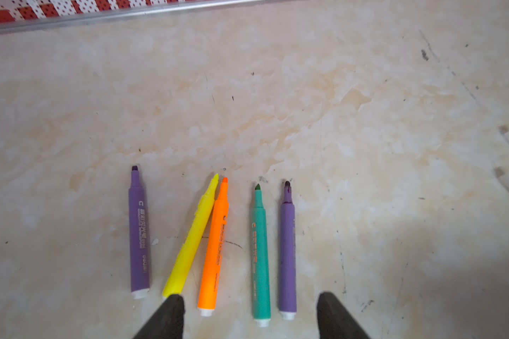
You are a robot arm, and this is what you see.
<question>In which lateral direction, left or right, does the teal-green pen sit relative to the gripper?</question>
<answer>right</answer>
<question>How far forward is the teal-green pen, measured from the fingertips along where the gripper points? Use centimeters. Round it.</question>
<answer>10 cm</answer>
